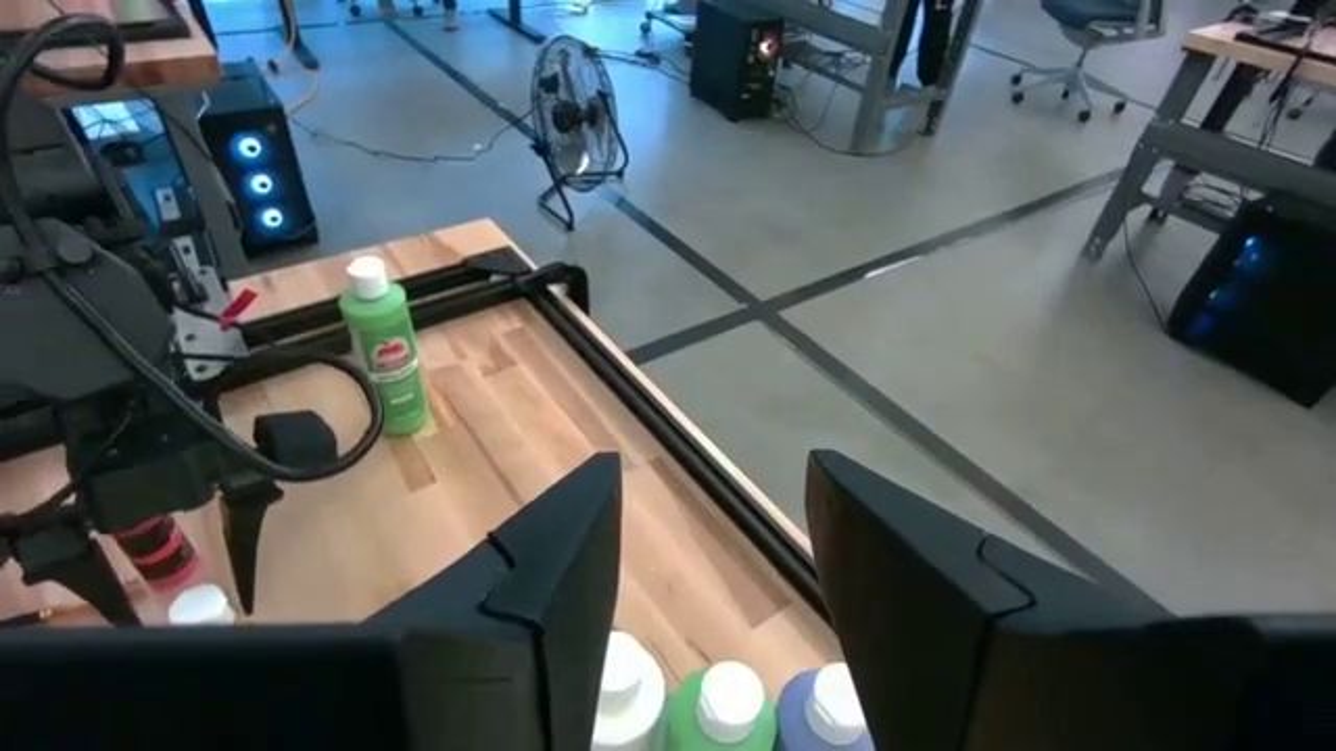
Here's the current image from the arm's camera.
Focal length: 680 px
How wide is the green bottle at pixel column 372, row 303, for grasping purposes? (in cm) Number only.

4.6

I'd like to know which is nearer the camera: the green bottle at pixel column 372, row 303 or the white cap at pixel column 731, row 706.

white cap

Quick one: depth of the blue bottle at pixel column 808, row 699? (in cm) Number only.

30.1

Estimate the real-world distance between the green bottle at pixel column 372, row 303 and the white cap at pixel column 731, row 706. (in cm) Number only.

39.9

